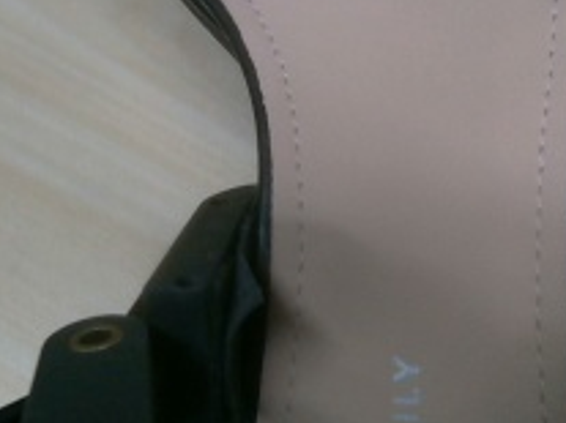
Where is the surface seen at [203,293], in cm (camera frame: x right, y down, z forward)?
(-0.9, 1.0, 7.1)

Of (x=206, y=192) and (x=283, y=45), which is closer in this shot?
(x=283, y=45)

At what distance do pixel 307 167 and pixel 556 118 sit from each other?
35 mm

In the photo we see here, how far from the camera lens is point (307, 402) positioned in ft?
0.27

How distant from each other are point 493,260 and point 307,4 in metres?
0.04

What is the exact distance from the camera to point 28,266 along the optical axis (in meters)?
0.18

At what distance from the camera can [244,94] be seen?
16.4 cm

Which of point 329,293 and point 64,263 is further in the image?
point 64,263

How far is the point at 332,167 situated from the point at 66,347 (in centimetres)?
3.9

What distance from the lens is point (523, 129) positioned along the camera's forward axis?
7.7 cm

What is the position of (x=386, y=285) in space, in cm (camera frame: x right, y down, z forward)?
(1.4, 1.0, 8.0)

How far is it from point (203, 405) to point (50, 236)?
4.70 inches

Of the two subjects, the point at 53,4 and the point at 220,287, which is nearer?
the point at 220,287

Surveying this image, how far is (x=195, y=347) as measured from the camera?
73 millimetres

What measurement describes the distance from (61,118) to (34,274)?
0.150 ft

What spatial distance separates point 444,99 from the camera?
0.261 ft

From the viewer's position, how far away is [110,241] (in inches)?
6.84

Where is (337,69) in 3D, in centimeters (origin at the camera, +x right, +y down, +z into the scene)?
(0.8, -2.0, 8.2)

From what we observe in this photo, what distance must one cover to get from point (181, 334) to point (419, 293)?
31 mm

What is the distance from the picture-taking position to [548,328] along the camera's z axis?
2.98 inches

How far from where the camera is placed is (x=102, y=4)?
0.18m
